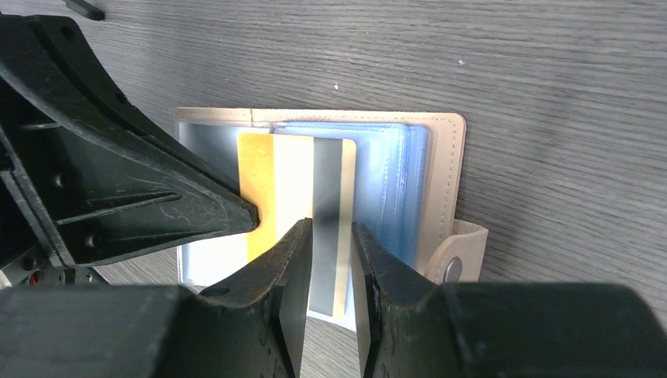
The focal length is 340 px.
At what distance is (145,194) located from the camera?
148mm

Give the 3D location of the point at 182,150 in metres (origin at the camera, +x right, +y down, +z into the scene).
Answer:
(-0.070, -0.018, 0.156)

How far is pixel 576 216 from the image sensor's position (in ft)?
0.371

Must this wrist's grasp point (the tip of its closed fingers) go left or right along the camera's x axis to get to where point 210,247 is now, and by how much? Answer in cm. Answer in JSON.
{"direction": "left", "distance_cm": 6.6}

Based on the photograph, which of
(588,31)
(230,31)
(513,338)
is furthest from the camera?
(230,31)

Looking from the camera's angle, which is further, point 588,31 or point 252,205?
point 252,205

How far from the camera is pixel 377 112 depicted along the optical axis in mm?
146

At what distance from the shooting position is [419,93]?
0.138 meters

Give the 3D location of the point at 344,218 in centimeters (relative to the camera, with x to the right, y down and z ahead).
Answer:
(0.4, 1.2, 15.0)

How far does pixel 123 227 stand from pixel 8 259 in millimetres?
40

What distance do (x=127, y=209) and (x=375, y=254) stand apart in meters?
0.112

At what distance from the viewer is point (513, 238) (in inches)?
4.88

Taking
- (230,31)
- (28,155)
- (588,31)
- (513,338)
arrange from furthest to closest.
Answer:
(230,31), (28,155), (588,31), (513,338)

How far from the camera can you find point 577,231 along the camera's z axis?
11.3cm

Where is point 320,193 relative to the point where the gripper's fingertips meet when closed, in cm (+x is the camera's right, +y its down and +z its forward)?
(-0.4, -1.5, 0.2)

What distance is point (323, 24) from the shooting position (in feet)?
0.521

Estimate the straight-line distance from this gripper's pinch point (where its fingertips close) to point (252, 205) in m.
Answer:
0.039

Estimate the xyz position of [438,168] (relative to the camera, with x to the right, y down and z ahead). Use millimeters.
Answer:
(40, -8, 133)

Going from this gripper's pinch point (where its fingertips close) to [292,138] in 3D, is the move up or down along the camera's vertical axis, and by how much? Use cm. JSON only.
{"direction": "up", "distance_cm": 4.0}

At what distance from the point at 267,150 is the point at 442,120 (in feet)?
0.250

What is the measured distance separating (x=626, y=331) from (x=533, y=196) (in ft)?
0.323

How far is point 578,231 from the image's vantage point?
0.371 feet

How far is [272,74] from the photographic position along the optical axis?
0.179 metres

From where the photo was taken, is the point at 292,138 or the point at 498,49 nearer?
the point at 498,49

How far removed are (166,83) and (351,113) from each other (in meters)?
0.151

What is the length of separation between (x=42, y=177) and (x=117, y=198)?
2.6 centimetres
